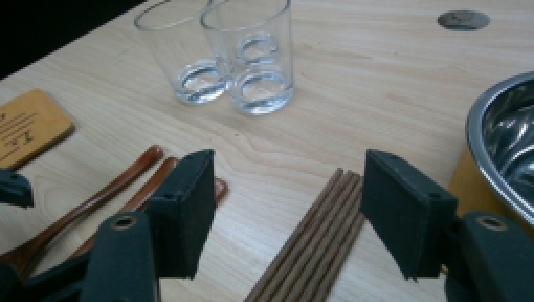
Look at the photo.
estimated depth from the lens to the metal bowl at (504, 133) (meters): 0.16
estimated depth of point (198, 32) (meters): 0.24
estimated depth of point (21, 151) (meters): 0.27
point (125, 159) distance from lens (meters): 0.25
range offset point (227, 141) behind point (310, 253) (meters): 0.08
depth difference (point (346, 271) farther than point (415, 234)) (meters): 0.08
